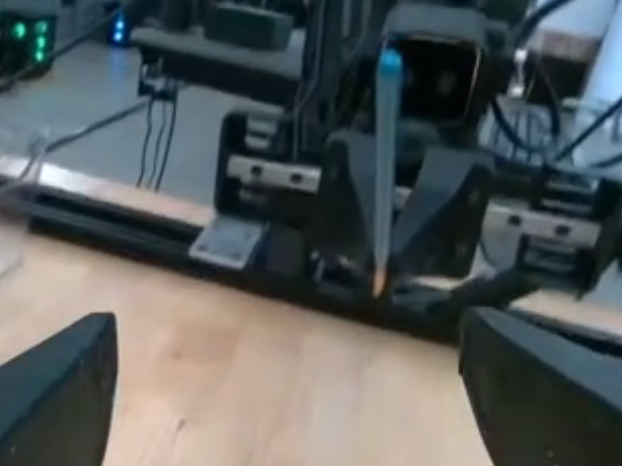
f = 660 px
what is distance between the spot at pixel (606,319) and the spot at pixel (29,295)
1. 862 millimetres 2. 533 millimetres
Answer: 2. 533 millimetres
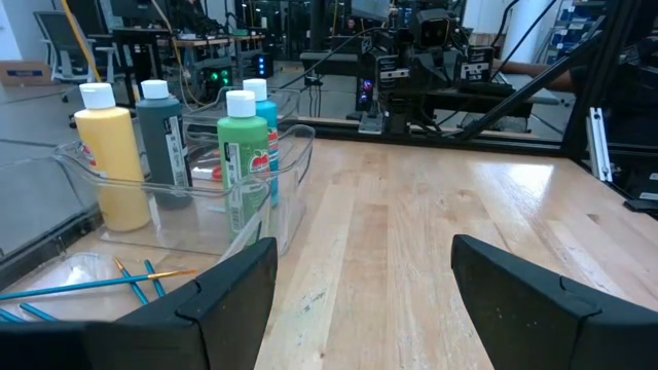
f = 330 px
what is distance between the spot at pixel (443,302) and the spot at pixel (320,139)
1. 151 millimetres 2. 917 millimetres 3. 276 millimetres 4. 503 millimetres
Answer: 4. 503 millimetres
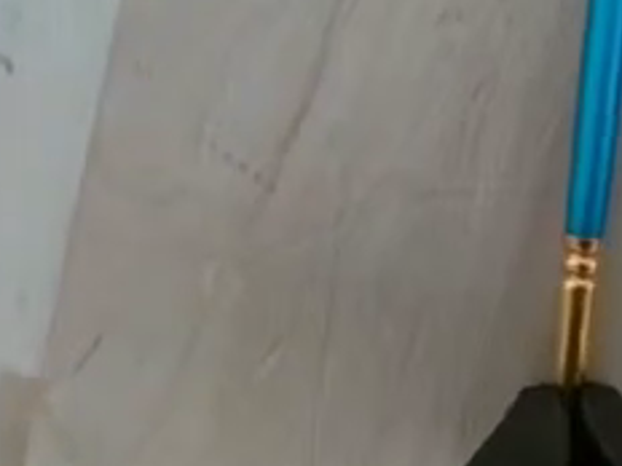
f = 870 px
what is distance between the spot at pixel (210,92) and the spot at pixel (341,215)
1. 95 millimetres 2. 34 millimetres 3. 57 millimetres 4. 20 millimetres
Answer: 4. 20 millimetres
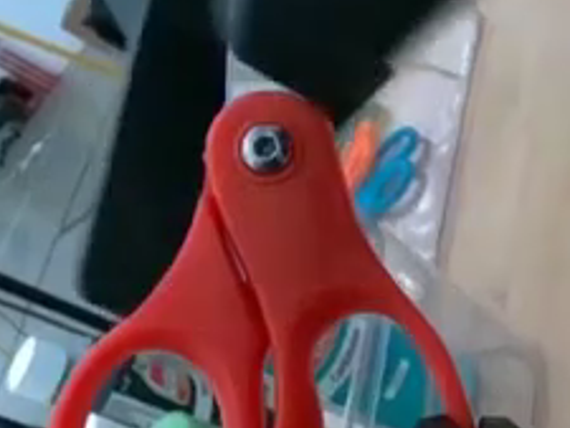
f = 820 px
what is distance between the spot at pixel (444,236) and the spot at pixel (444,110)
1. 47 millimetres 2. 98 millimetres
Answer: 2. 98 millimetres
